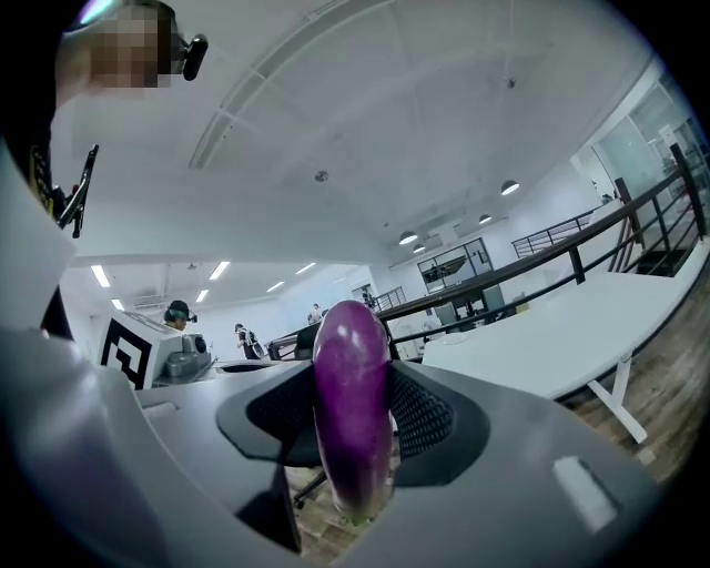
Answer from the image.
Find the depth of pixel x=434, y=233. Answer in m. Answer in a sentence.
Pixel x=434, y=233 is at a depth of 6.443 meters.
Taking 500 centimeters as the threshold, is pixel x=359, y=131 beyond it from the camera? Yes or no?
No.
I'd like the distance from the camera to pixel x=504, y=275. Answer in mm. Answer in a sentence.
Looking through the camera, pixel x=504, y=275 is about 793 millimeters away.
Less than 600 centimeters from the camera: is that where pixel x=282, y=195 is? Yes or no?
Yes.
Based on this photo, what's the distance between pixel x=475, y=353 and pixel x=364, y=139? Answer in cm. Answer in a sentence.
A straight line from pixel x=475, y=353 to pixel x=364, y=139 would be 328.7 centimeters long.
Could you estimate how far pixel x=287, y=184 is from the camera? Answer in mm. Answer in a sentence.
The camera sees pixel x=287, y=184 at a depth of 2715 millimeters.
